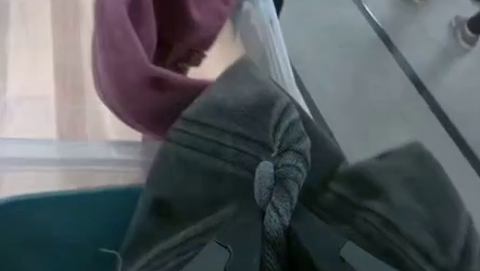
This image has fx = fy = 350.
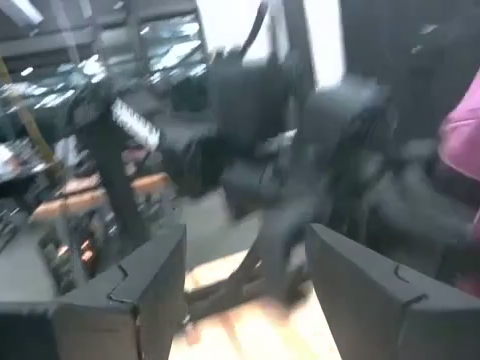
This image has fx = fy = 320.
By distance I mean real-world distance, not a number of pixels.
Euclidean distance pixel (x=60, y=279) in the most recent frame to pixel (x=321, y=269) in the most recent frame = 105.7 inches
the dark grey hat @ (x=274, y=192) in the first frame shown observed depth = 3.9 inches
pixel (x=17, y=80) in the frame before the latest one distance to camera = 14.0 inches
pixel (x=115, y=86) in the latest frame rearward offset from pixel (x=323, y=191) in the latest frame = 6.7 inches
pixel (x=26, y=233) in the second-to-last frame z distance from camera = 7.3 inches
